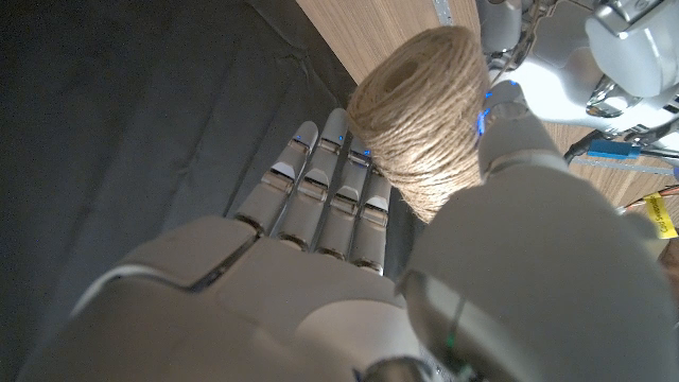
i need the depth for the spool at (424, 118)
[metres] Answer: 0.101
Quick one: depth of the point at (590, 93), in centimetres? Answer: 15.5
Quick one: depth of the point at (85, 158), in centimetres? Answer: 32.1
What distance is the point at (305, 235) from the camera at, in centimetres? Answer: 10.4
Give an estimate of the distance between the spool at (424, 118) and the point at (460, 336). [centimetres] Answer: 8.1
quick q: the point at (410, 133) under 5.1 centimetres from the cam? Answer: No.
